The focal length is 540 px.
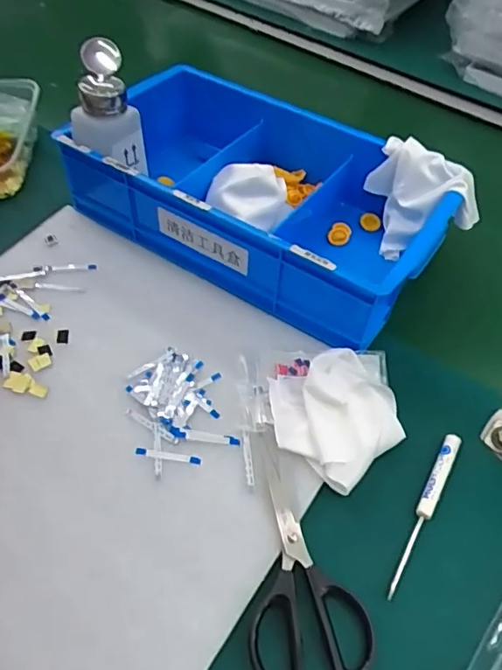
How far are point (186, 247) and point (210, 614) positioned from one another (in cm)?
32.2

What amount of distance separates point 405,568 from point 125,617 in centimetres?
19.0

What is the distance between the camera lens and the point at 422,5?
0.90 metres

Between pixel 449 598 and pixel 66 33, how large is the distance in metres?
1.11

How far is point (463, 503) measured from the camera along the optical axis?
0.39 meters

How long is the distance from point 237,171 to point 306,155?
0.09 metres

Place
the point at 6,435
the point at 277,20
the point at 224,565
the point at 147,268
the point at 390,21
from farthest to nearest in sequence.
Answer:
the point at 277,20
the point at 390,21
the point at 147,268
the point at 6,435
the point at 224,565

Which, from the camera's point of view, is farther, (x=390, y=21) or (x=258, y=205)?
(x=390, y=21)

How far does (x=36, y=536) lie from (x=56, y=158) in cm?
45.6

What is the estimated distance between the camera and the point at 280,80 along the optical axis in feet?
3.30

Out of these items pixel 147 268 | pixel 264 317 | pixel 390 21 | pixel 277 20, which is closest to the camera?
pixel 264 317

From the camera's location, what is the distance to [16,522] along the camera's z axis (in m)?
0.39

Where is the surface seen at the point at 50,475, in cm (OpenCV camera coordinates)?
(-15.4, 10.8, 41.1)

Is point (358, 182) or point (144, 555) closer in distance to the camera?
point (144, 555)

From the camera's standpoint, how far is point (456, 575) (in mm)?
364

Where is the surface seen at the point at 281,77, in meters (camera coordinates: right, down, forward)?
(0.056, -0.481, 1.002)

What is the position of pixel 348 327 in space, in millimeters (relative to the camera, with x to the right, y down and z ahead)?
(83, -6, 458)

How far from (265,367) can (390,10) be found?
67.8 centimetres

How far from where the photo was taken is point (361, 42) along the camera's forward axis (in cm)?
86.3

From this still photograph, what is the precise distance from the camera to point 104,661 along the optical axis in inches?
13.20

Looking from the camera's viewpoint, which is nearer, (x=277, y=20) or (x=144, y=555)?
(x=144, y=555)

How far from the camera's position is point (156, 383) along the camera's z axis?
0.45 m

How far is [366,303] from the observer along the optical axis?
422 millimetres
